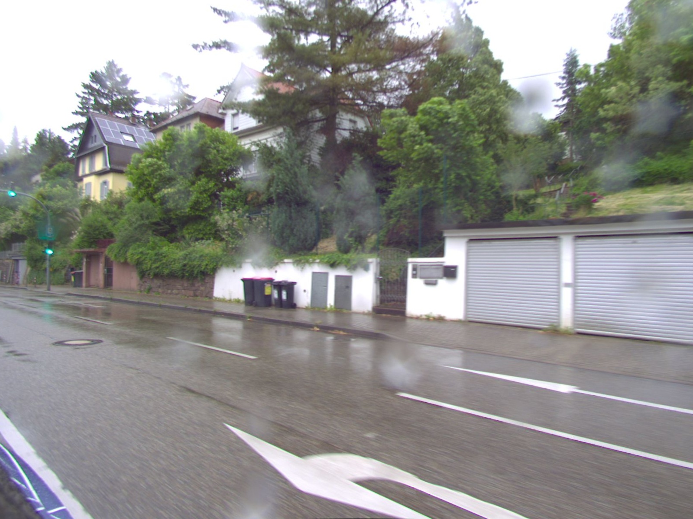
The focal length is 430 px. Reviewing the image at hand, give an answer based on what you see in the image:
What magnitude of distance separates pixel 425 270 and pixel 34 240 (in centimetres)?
3838

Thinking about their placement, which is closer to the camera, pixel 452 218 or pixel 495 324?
pixel 495 324

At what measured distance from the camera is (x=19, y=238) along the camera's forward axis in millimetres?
43852

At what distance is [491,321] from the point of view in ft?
35.6

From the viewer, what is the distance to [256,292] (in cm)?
1572

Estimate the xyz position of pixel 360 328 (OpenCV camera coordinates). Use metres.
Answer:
(0.44, 2.09, 13.53)

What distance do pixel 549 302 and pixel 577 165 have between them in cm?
2565

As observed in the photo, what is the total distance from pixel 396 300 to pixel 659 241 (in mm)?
6725

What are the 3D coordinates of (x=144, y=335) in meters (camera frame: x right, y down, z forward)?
(-10.20, 3.75, 22.25)

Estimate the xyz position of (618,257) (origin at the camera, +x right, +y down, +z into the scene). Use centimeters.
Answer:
(578, -3, 895)

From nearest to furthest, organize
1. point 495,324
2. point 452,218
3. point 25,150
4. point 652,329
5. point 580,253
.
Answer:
point 652,329, point 580,253, point 495,324, point 452,218, point 25,150

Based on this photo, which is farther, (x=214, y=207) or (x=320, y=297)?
(x=214, y=207)

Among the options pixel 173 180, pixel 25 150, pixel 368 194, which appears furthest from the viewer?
pixel 25 150

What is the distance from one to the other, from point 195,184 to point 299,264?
15.7m

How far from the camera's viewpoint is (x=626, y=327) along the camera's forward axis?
8817 millimetres

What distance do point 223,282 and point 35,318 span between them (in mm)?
6775

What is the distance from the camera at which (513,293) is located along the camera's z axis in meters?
10.5

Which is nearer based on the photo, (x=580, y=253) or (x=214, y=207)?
(x=580, y=253)

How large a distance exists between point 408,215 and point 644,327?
8963mm

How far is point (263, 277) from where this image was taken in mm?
16779

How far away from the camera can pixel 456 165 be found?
45.9ft

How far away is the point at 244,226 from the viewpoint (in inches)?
724

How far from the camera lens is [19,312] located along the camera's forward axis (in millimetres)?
14510
